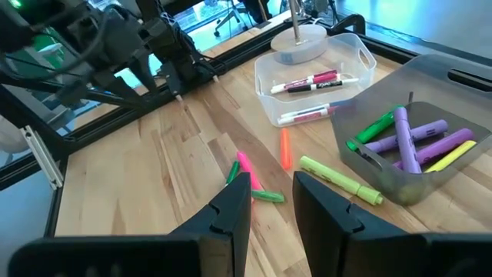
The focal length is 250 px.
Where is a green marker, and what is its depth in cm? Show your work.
Pixel: (370, 195)
Edge pixels: (300, 160), (381, 201)
Span in the image = √((381 - 300)² + (201 - 160)²) = 91 px
Actual span ≈ 12.0 cm
Distance from the camera = focal length · actual span / span in the image = 250 · 12.0 / 91 = 33.0 cm
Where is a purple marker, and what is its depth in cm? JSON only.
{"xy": [451, 141], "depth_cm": 32.4}
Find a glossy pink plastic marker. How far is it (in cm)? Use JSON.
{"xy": [244, 162], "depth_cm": 42.4}
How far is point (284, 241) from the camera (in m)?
0.320
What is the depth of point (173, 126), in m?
0.568
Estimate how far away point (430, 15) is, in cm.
224.5
